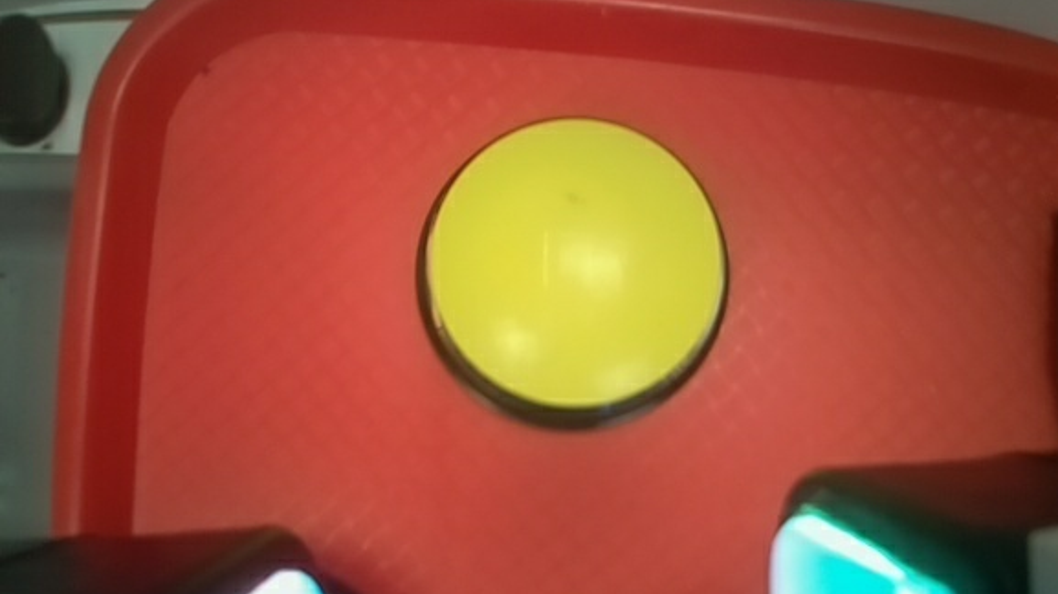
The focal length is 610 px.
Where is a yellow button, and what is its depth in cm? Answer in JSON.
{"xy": [576, 252], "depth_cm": 14.0}
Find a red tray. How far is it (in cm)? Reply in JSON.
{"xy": [886, 156], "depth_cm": 17.8}
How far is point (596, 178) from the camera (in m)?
0.141
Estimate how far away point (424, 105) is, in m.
0.177
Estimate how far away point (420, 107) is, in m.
0.177
